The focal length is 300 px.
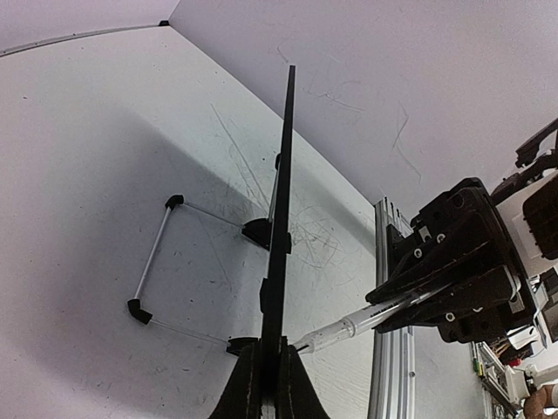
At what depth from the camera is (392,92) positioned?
61.6 centimetres

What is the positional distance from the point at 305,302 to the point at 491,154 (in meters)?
0.617

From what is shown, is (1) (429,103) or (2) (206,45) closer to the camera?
(1) (429,103)

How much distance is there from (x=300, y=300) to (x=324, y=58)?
0.527 metres

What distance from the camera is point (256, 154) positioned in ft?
1.701

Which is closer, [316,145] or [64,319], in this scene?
[64,319]

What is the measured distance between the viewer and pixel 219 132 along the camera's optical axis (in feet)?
1.589

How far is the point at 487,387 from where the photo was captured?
58.4cm

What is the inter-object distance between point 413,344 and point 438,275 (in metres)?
0.438

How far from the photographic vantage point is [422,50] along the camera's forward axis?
1.782 feet

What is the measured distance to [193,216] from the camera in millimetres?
346

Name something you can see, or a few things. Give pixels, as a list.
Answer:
- wire prop (153, 258)

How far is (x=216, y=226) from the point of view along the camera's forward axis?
361 millimetres

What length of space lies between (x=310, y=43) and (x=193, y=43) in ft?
0.979

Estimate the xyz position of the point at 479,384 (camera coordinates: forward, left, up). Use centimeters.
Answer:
(57.5, -57.2, -49.7)

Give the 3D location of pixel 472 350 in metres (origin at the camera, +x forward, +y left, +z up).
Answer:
(0.650, -0.582, -0.422)

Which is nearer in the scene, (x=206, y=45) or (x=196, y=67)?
(x=196, y=67)

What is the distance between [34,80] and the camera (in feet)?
0.924
